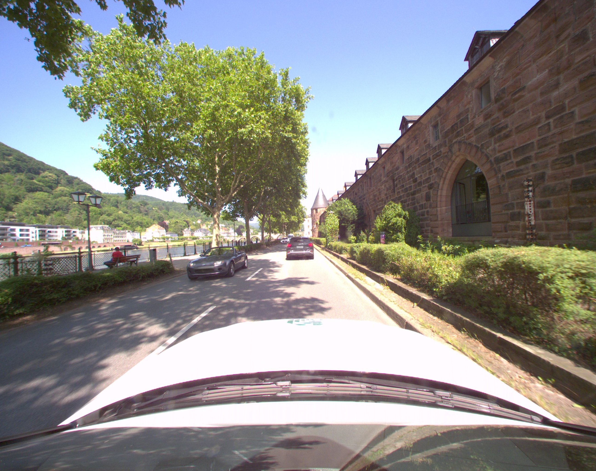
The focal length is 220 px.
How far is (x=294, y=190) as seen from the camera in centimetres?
3585

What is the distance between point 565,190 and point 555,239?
162cm

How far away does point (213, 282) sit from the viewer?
7987 millimetres

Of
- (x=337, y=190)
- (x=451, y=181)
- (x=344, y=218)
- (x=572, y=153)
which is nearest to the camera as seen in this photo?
(x=572, y=153)

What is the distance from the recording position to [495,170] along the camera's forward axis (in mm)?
9847

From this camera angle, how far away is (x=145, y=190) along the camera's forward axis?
2306 centimetres

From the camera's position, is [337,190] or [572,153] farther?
[337,190]

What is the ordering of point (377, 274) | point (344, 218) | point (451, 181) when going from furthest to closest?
point (344, 218) > point (451, 181) > point (377, 274)

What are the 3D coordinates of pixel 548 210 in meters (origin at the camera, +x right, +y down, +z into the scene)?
(8.72, -0.84, 7.90)

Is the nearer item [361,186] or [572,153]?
[572,153]

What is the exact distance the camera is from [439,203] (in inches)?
549

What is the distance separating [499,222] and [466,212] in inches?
168

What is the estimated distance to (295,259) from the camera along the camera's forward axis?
47.4ft

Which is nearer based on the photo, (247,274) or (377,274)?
(377,274)

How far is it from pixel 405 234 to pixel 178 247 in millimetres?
20412

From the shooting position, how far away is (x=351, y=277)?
747 centimetres

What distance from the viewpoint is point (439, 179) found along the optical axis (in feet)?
44.9

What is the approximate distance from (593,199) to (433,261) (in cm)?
677

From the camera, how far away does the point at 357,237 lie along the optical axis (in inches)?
1106

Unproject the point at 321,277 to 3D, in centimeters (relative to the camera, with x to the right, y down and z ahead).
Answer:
(70, 152, 805)

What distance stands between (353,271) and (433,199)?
993 centimetres

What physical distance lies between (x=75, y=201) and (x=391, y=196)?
2155cm

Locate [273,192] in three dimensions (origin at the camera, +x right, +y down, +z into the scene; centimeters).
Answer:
(-535, -756, 4120)
